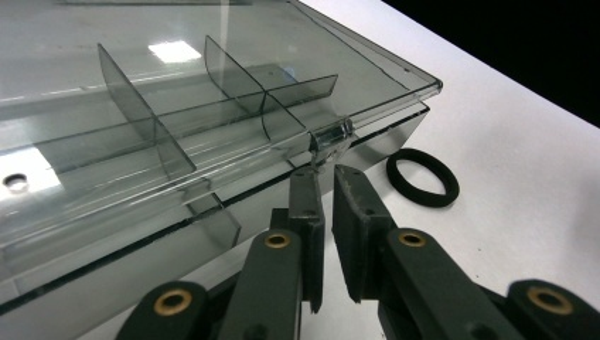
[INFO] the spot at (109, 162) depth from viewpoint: 112 mm
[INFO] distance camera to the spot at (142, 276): 74 mm
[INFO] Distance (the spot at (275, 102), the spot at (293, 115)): 16 mm
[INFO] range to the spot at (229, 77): 179 mm
